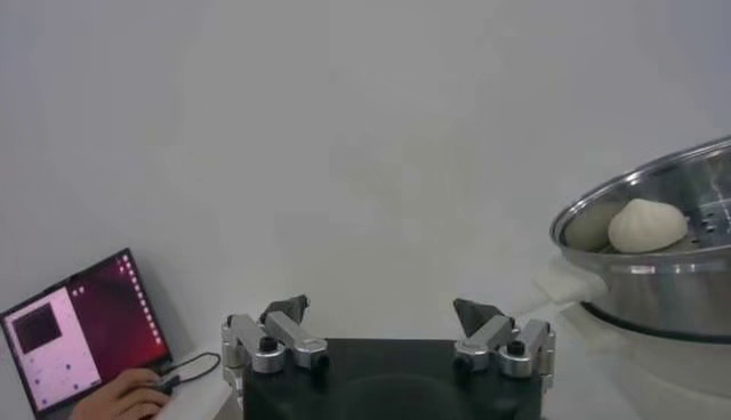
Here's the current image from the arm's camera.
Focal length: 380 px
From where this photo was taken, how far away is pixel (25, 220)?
About 0.855 meters.

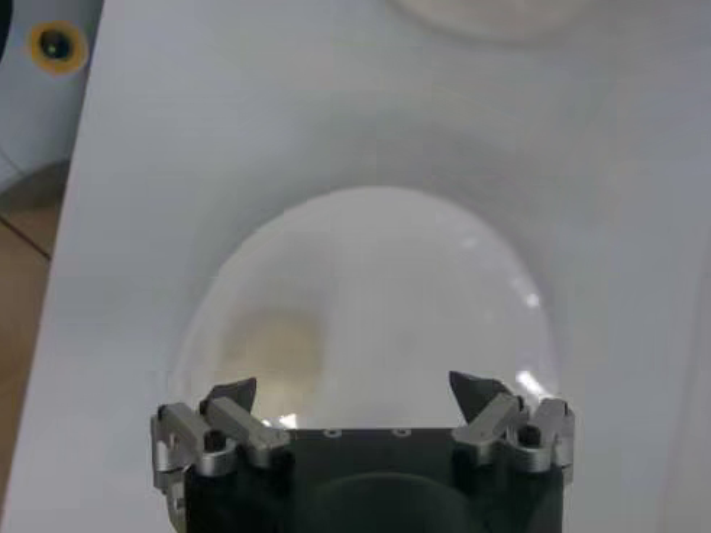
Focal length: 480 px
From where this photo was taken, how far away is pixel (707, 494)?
About 0.462 meters.

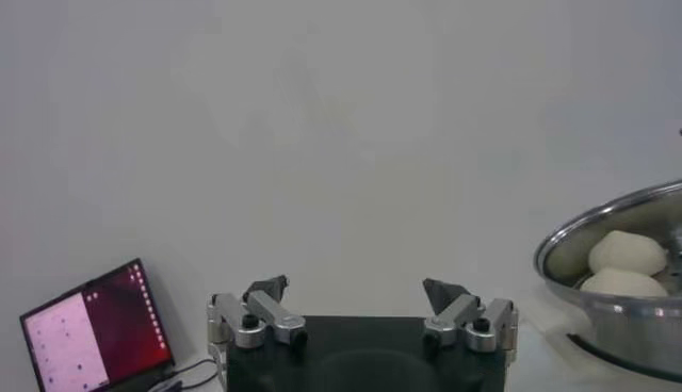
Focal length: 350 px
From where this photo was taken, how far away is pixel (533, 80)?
About 0.647 meters.

